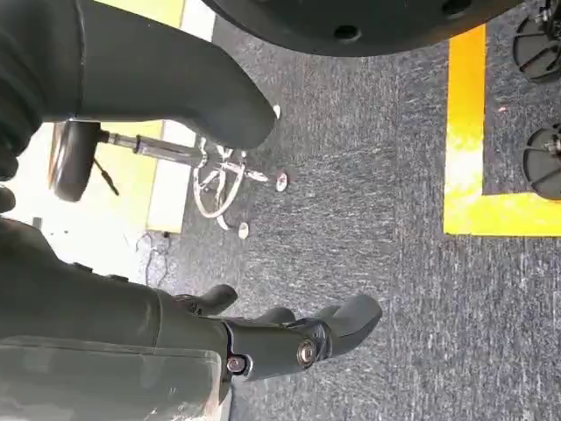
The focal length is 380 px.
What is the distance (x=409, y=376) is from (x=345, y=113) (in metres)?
0.549

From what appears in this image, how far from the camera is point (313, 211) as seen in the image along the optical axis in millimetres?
891

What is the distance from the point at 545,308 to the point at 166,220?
4.315 feet

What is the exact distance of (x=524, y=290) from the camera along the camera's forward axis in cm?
52.7

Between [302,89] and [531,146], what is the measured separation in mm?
586

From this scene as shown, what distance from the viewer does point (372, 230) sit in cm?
75.0

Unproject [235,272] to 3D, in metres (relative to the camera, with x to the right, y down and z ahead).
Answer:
(-0.133, 0.181, 1.110)

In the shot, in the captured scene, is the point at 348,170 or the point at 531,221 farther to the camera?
the point at 348,170

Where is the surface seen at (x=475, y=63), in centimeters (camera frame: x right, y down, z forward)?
(32.3, -24.3, 62.9)

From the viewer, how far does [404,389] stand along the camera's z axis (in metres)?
0.646

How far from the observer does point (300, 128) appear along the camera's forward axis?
97.3 cm

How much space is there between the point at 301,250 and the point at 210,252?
1.439ft

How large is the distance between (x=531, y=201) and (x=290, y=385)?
62.4 cm

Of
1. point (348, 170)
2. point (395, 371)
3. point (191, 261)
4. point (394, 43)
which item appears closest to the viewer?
point (394, 43)

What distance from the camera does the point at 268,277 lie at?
98.2 centimetres

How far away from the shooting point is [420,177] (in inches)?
26.90

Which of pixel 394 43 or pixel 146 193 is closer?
pixel 394 43

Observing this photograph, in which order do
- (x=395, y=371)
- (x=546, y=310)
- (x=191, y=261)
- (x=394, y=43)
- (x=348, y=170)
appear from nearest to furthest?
(x=394, y=43), (x=546, y=310), (x=395, y=371), (x=348, y=170), (x=191, y=261)

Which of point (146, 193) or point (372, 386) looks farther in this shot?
point (146, 193)

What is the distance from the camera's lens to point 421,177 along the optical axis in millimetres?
681

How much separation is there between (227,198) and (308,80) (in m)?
0.423

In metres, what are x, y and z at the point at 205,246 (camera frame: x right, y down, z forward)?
(-0.253, 0.120, 1.275)

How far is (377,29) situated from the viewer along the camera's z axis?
4.79 inches
